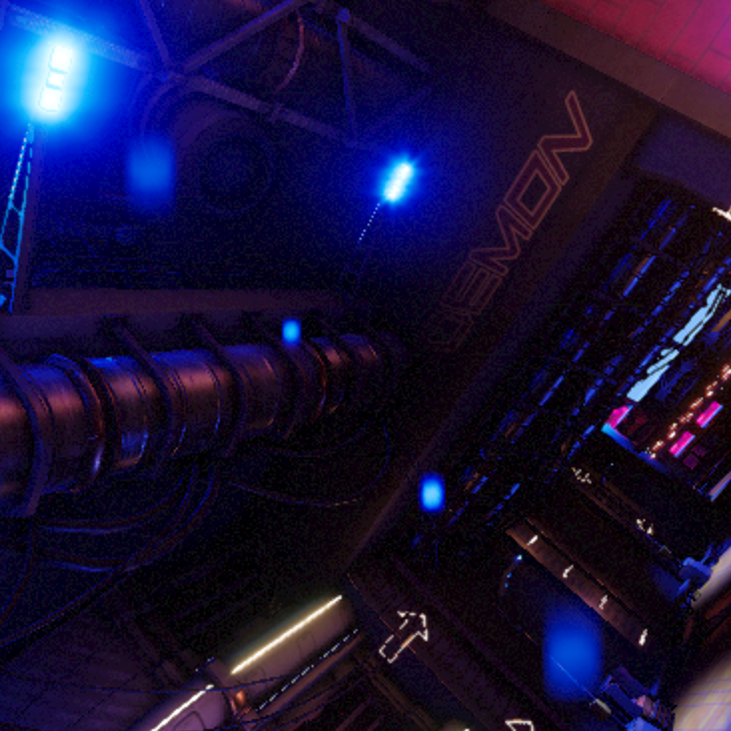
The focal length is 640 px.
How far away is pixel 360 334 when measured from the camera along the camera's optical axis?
1478cm

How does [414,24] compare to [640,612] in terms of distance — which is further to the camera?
[640,612]

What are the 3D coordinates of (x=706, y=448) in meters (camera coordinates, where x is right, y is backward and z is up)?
(30.61, -57.89, -7.63)

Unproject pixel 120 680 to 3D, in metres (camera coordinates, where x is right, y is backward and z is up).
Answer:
(-5.47, -13.75, -7.04)

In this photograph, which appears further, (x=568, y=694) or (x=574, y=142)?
(x=568, y=694)

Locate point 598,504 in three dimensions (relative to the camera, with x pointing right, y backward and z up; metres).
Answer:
(11.27, -30.93, -6.82)

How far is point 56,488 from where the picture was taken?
26.8 feet

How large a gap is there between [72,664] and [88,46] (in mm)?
12361

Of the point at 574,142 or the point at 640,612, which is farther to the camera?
the point at 640,612

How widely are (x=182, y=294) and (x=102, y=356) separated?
185cm

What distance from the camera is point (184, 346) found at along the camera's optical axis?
37.1 ft

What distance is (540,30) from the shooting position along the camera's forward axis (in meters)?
11.5

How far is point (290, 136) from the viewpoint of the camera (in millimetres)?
17695

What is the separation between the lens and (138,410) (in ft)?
28.7

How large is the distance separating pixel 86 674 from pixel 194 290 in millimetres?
9037

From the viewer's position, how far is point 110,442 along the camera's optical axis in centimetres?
839

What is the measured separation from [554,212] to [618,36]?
135 inches

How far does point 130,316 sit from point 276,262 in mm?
8770

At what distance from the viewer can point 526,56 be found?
13.8 m

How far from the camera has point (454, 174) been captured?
14.9m

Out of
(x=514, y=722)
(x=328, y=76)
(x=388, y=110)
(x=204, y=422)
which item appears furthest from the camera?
(x=514, y=722)

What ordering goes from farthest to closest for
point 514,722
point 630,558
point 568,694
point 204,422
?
point 630,558 → point 568,694 → point 514,722 → point 204,422

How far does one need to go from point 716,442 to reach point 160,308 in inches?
2345
